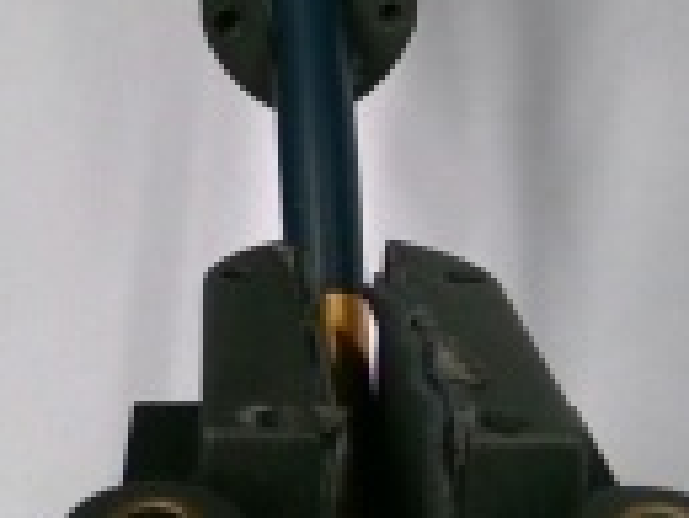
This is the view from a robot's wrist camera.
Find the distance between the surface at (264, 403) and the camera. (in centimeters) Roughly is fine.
Roughly 8 cm
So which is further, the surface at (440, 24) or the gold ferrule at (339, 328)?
The surface at (440, 24)
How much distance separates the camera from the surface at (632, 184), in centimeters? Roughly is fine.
Roughly 20 cm
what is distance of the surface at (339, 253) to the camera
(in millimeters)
Roughly 98 mm
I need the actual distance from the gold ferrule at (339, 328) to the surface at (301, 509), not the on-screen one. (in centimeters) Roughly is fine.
Roughly 2 cm
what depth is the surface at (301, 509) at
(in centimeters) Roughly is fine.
Roughly 7 cm
